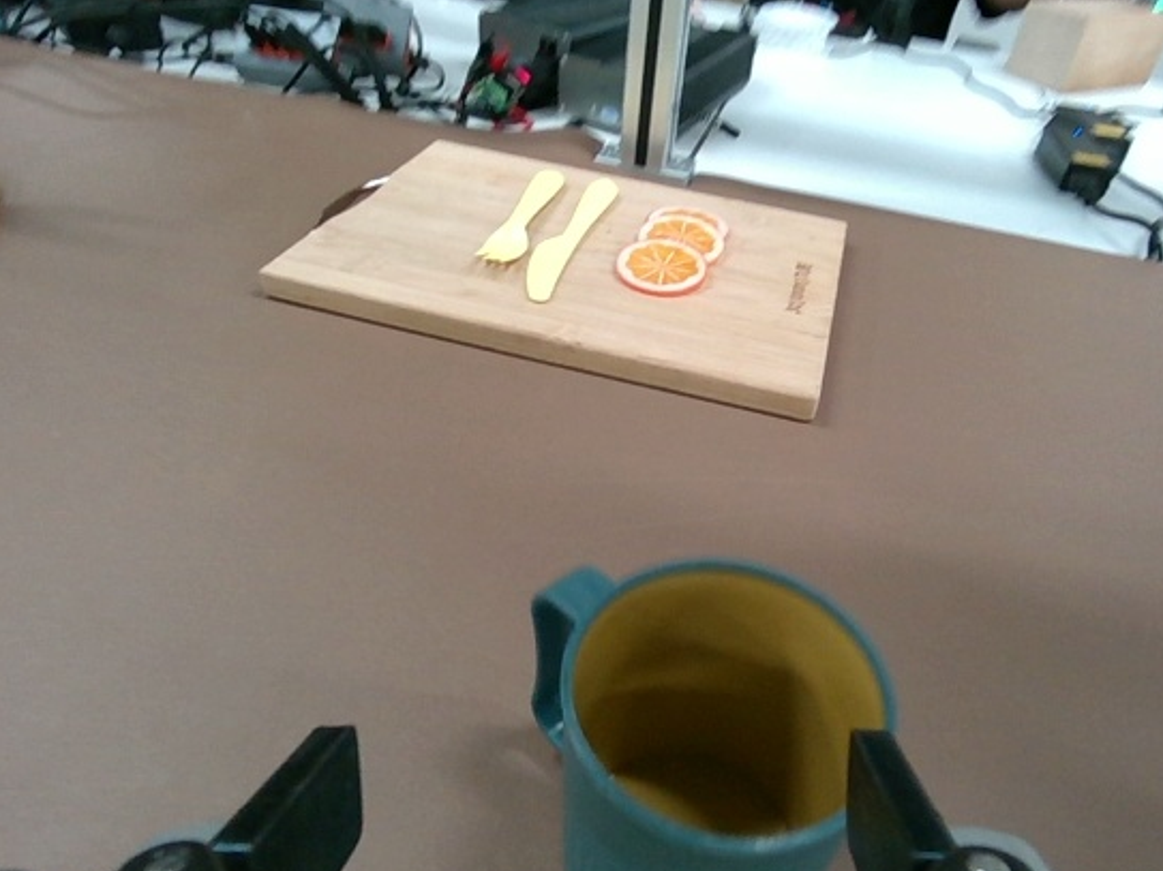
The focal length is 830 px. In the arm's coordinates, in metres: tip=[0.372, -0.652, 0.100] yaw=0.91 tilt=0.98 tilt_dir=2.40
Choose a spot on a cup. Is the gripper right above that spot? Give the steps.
Cup: pixel (703, 688)
Where the gripper would land: (598, 814)
Gap right in the image ≈ 0.033 m
Gap up in the image ≈ 0.066 m
Image right, in the arm's axes = (cos(yaw), sin(yaw)) = (cos(0.91), sin(0.91)) = (0.614, 0.790)
Image up, in the arm's axes = (-sin(yaw), cos(yaw)) = (-0.790, 0.614)
Move = gap right × image right + gap up × image up = 0.033 × (0.614, 0.790) + 0.066 × (-0.790, 0.614) = (-0.032, 0.067) m
New position = tip + move = (0.372, -0.652) + (-0.032, 0.067) = (0.340, -0.585) m
Distance to move = √((-0.032)² + 0.067²) = 0.074 m
Lined up (within 0.02 m)? 0.074 ≥ 0.02, so no
